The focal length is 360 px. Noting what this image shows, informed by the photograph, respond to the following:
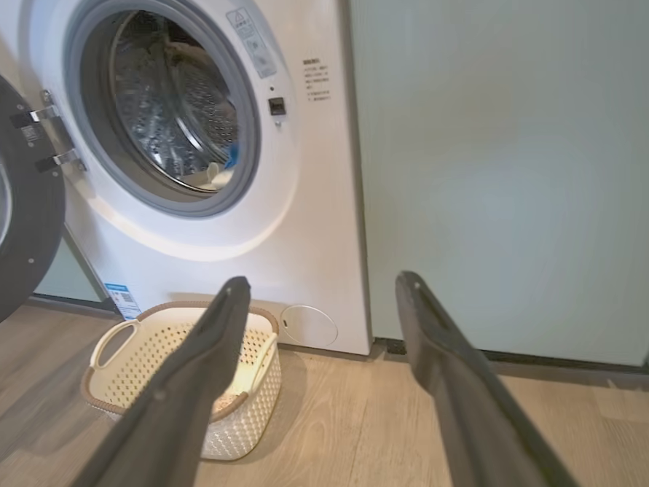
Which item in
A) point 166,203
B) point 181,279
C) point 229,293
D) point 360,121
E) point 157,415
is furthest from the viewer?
point 181,279

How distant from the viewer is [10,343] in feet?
2.966

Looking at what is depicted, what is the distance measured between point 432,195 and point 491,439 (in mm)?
428

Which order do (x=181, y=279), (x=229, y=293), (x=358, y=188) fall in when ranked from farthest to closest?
(x=181, y=279), (x=358, y=188), (x=229, y=293)

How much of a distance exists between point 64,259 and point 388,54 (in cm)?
80.3

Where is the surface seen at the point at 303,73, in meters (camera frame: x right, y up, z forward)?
(-0.026, 0.202, 0.418)

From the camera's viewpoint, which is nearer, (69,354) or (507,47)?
(507,47)

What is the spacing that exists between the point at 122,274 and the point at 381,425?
59.8cm

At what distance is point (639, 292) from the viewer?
46.3 centimetres

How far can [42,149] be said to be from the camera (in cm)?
55.6

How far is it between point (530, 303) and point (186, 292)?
61.7 cm

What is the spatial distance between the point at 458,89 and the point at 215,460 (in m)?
0.632

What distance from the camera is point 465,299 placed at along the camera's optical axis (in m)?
0.544

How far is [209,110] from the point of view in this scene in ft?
2.606

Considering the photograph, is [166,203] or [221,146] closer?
[166,203]

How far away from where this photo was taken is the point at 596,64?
344 millimetres

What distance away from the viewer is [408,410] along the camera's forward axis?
0.601 metres

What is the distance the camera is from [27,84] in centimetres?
54.0

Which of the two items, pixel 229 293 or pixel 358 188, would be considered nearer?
pixel 229 293

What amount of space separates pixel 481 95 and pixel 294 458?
571 mm

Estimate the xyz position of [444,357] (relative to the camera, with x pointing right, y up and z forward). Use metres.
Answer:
(0.027, -0.025, 0.079)

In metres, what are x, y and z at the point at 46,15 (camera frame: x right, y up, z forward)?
(-0.386, 0.317, 0.468)

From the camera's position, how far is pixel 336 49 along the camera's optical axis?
1.290 ft
